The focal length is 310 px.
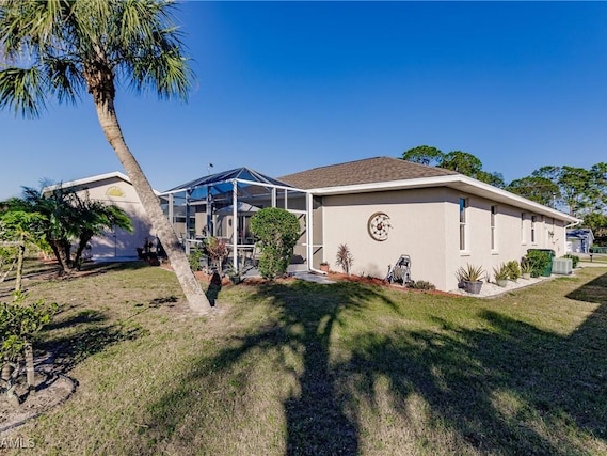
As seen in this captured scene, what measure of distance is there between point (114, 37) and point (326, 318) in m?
6.19

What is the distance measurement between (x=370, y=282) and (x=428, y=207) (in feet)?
9.30

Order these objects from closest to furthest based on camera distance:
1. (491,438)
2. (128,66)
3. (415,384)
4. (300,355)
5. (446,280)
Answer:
(491,438)
(415,384)
(300,355)
(128,66)
(446,280)

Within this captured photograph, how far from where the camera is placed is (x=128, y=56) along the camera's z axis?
5881mm

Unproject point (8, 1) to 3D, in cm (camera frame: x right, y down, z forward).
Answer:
(-473, -362, 492)

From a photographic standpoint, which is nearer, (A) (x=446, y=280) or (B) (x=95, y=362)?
(B) (x=95, y=362)

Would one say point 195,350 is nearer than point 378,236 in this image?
Yes

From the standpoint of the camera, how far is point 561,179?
4069cm

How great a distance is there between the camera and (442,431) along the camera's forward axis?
8.88 feet

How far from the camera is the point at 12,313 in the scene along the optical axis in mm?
2942

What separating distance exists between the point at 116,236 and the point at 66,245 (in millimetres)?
6317

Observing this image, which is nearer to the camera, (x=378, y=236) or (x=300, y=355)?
(x=300, y=355)

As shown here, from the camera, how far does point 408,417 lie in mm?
2912

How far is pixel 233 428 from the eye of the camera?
272 cm

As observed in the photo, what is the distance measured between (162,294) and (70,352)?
3.51 metres

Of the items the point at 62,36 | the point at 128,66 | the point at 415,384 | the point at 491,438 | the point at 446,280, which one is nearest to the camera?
the point at 491,438

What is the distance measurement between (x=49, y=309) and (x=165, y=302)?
370cm

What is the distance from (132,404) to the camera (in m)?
3.04

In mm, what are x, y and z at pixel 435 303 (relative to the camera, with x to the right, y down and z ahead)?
(3140, 1800, 7322)

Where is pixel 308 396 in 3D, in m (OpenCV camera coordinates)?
(0.06, 1.77, 3.24)

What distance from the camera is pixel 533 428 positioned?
277 cm

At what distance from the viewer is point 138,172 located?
5928 mm

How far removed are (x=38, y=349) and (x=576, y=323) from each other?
9322 mm
